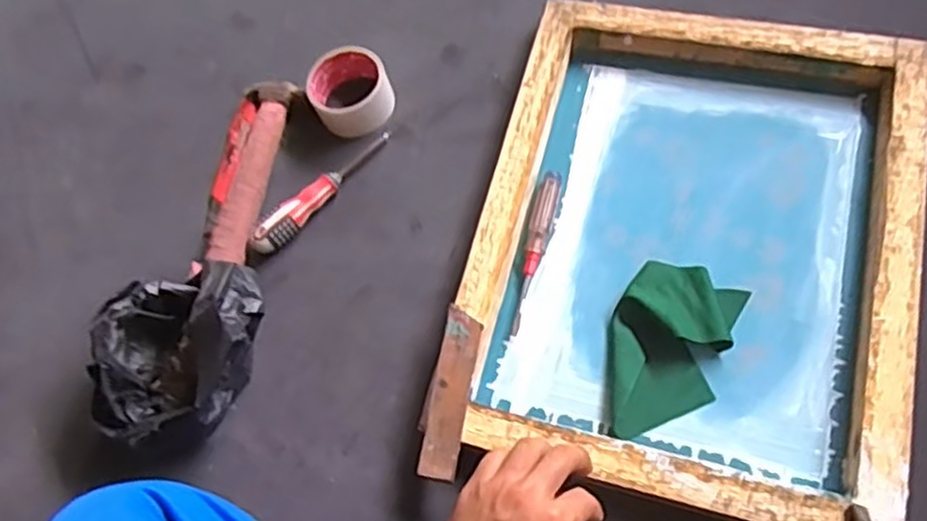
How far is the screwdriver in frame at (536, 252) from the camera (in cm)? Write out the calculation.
Opposite edges: (554, 171), (512, 338)
Actual size ≈ 16.7 cm
Size in pixels = √((554 - 512)² + (338 - 171)²) = 172 px
Focal length ≈ 730 px
Distance = focal length × actual size / size in pixels = 730 × 16.7 / 172 = 70.9 cm
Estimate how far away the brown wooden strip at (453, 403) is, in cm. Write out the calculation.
Opposite edges: (463, 311), (431, 479)
Actual size ≈ 14.7 cm
Size in pixels = √((463 - 431)² + (479 - 311)²) = 171 px
Distance = focal length × actual size / size in pixels = 730 × 14.7 / 171 = 62.8 cm
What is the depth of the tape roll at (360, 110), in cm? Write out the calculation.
Opposite edges: (350, 45), (350, 138)
Actual size ≈ 10.2 cm
Size in pixels = 138 - 45 = 93 px
Distance = focal length × actual size / size in pixels = 730 × 10.2 / 93 = 80.1 cm
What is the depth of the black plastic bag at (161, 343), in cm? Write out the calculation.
Opposite edges: (205, 263), (203, 439)
Actual size ≈ 15.8 cm
Size in pixels = √((205 - 203)² + (439 - 263)²) = 176 px
Distance = focal length × actual size / size in pixels = 730 × 15.8 / 176 = 65.5 cm
